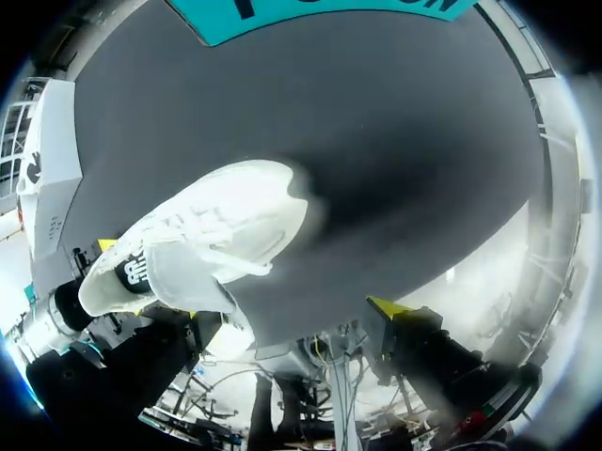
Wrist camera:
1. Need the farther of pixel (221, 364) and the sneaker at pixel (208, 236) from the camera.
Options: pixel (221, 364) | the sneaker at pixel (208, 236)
pixel (221, 364)
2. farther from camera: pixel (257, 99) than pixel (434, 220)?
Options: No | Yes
No
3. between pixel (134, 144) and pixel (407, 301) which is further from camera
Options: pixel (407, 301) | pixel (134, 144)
pixel (407, 301)
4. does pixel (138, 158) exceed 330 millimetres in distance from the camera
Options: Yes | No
No
